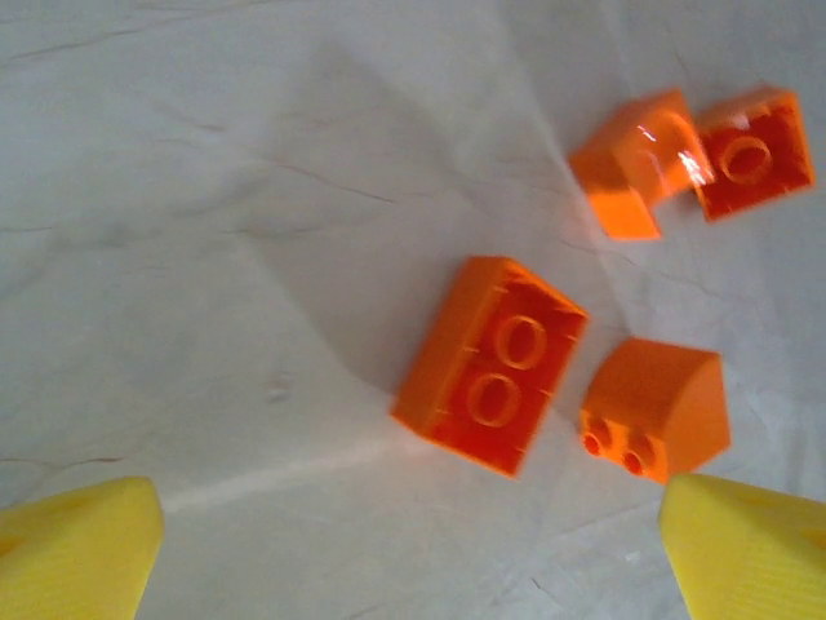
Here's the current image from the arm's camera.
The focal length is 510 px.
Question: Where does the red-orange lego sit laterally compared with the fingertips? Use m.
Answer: right: 0.021

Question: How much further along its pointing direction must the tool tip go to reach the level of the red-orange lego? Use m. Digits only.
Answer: 0.042

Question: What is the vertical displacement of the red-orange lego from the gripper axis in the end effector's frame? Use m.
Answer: up: 0.004

